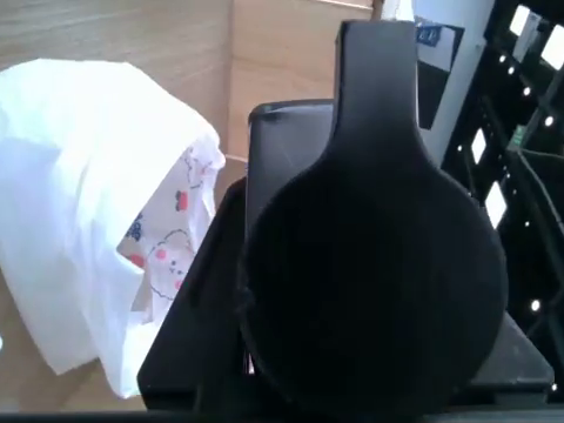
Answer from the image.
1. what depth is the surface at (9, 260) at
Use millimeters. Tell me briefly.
298 mm, roughly.
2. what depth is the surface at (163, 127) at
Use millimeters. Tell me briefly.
304 mm, roughly.
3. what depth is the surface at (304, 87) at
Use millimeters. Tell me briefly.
702 mm, roughly.
